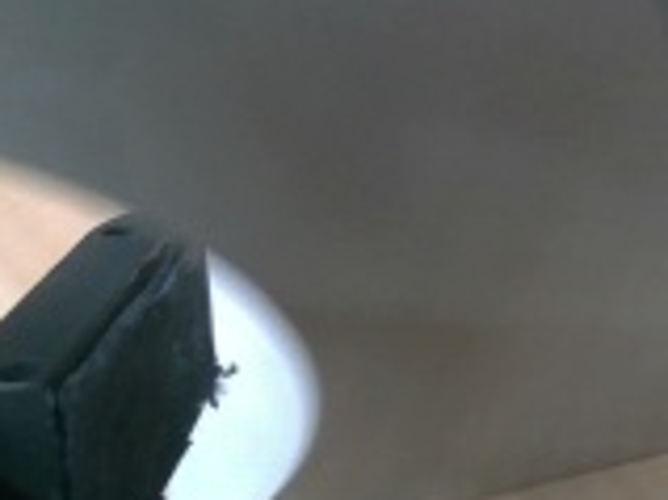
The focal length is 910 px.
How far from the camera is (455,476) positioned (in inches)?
5.78

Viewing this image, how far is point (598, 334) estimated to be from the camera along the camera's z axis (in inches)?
4.89

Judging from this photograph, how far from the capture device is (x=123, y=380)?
7.8 centimetres

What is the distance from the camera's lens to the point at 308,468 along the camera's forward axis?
0.467ft

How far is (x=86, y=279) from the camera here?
0.083 meters

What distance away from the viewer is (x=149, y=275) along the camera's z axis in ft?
0.277

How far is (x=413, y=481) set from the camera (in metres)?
0.146

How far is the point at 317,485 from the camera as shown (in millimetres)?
145

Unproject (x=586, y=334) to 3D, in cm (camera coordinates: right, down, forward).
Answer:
(3.5, 1.2, 12.4)

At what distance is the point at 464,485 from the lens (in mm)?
149
